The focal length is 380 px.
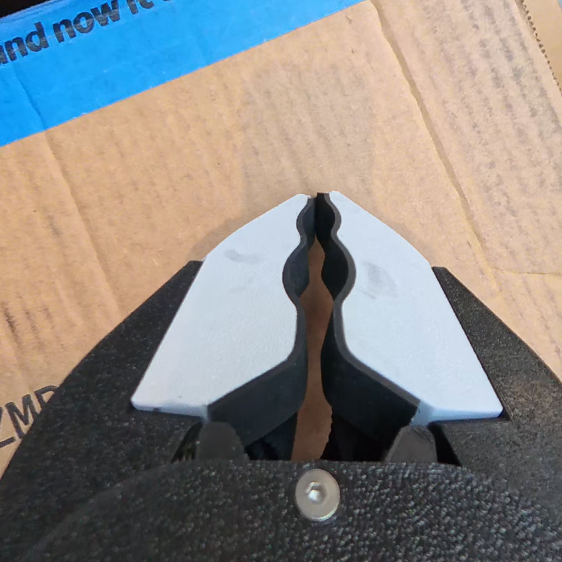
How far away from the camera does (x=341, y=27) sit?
129mm

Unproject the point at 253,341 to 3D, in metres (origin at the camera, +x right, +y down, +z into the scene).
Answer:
(-0.005, 0.011, 0.078)

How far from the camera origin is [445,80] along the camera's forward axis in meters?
0.13

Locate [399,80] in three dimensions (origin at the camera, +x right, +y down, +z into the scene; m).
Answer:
(0.045, -0.076, 0.130)

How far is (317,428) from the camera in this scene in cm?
15.3

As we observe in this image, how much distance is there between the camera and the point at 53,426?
68 mm

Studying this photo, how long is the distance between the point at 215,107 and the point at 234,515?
12.7 centimetres

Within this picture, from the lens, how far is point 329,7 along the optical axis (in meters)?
0.13

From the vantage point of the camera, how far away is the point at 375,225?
107mm

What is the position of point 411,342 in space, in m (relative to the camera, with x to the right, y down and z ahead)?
(0.026, 0.011, 0.076)

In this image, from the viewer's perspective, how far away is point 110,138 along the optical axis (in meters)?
0.14

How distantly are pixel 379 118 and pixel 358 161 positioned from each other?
0.02 m

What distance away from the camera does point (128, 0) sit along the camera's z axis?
13.2 centimetres

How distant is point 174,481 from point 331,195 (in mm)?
88

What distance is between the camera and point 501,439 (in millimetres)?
61
